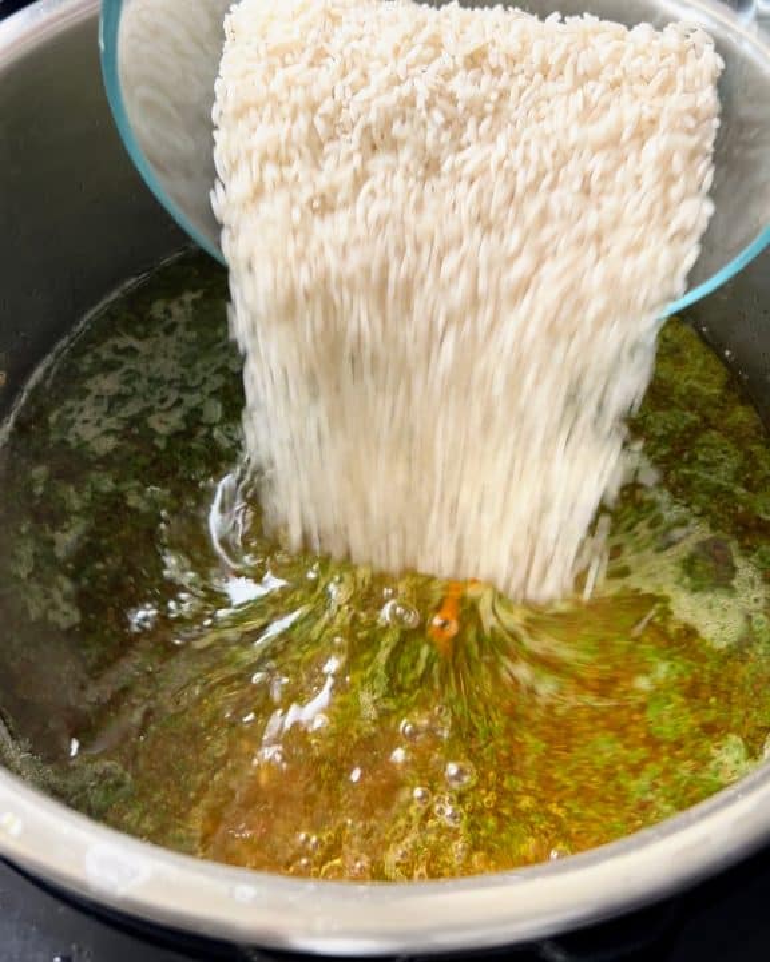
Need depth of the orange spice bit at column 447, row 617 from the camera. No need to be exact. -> 17 inches
